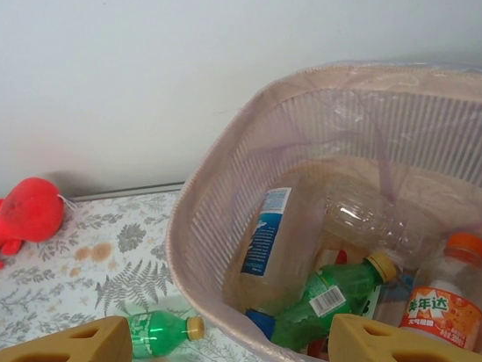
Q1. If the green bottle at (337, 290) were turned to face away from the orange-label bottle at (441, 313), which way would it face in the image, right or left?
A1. left

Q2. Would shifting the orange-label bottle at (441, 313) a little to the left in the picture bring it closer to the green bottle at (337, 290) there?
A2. yes

